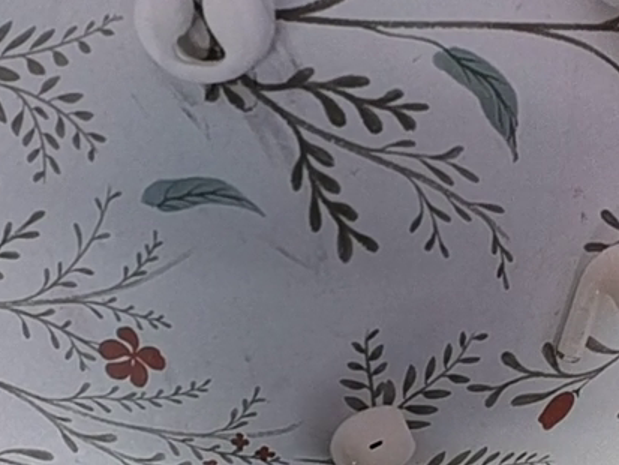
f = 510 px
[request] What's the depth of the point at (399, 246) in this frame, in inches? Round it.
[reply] roughly 4 in
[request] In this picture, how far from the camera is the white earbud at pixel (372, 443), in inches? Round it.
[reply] roughly 4 in
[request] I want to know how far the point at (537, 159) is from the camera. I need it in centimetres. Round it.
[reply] roughly 10 cm
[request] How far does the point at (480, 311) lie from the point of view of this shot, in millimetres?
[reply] roughly 107 mm
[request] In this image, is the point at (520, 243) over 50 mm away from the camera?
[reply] yes
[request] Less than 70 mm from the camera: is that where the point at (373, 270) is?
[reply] no
